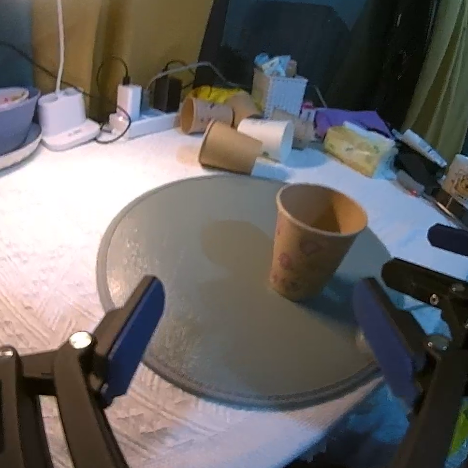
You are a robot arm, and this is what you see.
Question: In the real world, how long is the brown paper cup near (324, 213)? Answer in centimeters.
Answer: 9.3cm.

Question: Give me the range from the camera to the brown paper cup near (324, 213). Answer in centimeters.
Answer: 25.9cm.

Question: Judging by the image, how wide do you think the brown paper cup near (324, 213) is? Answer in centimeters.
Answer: 5.8cm.

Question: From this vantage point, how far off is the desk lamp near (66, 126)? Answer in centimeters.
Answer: 41.5cm.

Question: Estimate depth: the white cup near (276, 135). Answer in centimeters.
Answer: 45.3cm.

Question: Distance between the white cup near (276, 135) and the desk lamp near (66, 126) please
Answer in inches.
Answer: 14.0in.

